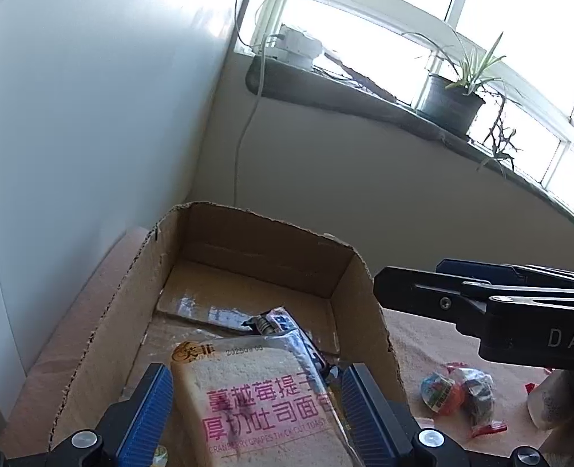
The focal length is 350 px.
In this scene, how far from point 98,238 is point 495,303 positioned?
0.289 metres

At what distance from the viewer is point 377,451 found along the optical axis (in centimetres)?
6.9

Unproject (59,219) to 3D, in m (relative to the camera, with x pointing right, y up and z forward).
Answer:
(-0.143, 0.013, 0.190)

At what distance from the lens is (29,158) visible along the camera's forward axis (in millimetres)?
137

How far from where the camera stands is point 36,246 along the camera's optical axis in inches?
6.50

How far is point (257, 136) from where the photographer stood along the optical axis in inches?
27.32

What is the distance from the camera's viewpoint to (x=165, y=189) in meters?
0.494

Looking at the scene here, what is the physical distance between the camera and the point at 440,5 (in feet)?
3.859

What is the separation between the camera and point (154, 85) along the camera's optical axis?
0.304 meters

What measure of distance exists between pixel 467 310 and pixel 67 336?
0.242 m

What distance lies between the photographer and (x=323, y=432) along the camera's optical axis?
161mm

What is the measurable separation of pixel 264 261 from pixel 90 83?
21.2cm

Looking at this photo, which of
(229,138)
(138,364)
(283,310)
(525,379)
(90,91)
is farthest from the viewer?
(229,138)

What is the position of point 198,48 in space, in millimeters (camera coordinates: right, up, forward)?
(-110, 247, 409)

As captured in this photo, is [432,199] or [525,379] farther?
[432,199]

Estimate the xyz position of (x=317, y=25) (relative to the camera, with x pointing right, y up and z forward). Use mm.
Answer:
(138, 836, 1232)

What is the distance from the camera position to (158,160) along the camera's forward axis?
40.6cm

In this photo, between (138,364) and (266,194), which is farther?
(266,194)

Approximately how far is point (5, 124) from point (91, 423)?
0.479 feet

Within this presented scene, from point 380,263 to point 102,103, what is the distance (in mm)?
727

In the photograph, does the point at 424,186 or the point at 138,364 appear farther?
the point at 424,186

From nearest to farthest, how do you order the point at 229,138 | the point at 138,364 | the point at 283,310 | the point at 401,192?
1. the point at 138,364
2. the point at 283,310
3. the point at 229,138
4. the point at 401,192

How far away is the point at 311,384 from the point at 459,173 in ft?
2.320
